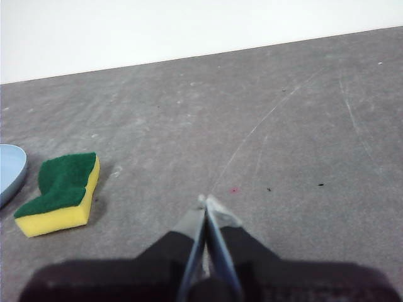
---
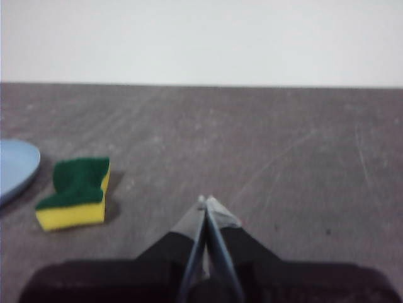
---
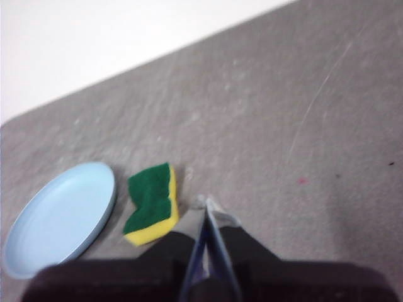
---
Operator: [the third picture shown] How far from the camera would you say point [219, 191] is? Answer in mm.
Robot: 365 millimeters
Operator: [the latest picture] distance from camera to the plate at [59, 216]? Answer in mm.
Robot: 466 millimeters
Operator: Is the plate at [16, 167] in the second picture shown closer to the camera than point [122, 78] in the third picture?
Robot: Yes
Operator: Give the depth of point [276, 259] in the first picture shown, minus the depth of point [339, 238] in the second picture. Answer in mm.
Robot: -212 millimeters
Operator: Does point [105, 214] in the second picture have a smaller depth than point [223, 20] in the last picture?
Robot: Yes
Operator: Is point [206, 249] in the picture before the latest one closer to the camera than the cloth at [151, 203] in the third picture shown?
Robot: Yes
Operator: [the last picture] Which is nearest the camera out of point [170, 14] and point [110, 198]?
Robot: Point [110, 198]
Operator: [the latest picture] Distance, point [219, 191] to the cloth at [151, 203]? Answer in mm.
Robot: 88 millimeters
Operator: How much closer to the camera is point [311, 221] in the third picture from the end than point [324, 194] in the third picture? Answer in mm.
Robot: 42 millimeters
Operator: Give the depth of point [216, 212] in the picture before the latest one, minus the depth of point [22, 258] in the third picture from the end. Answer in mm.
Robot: -162 millimeters
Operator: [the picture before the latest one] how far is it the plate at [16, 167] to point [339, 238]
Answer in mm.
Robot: 434 millimeters
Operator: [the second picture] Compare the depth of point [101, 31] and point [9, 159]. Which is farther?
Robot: Point [101, 31]
